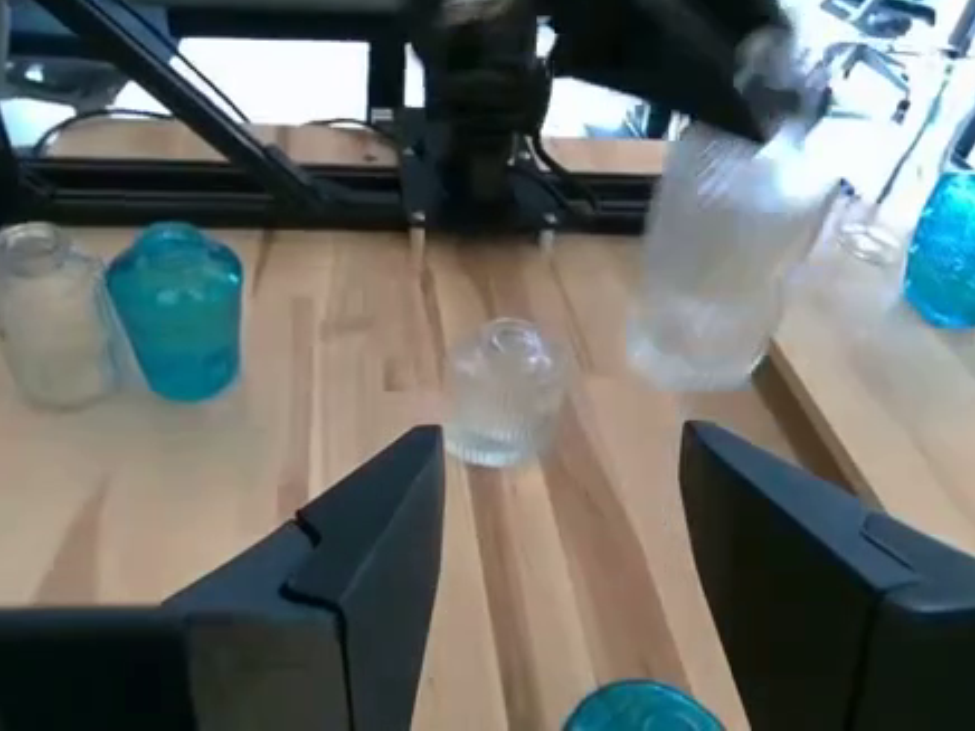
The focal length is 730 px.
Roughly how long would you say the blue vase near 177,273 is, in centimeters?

10.2

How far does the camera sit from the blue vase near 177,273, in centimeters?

38.3

